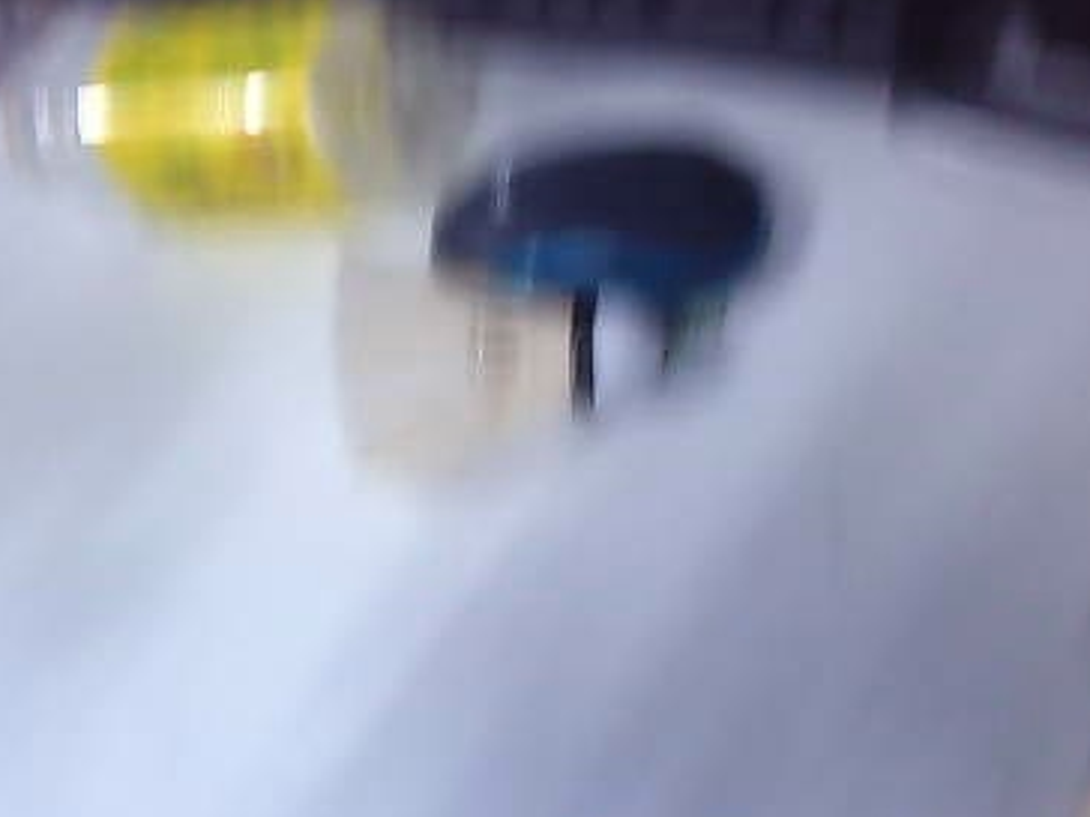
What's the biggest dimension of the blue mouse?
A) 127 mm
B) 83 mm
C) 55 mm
B)
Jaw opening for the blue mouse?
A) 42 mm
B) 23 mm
A)
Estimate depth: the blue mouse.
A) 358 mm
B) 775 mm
A)
